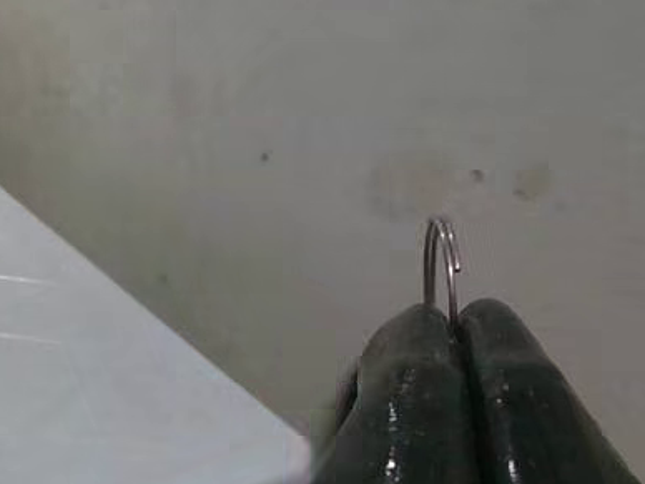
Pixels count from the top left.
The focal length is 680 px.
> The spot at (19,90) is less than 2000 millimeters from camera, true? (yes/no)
Yes.
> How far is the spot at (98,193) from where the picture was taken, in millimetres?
About 910 millimeters.
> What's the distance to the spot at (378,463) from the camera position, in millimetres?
About 61 millimeters.
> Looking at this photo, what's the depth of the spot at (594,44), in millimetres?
About 348 millimeters.
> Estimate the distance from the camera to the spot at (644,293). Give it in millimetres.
About 328 millimeters.
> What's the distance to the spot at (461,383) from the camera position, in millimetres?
About 72 millimeters.
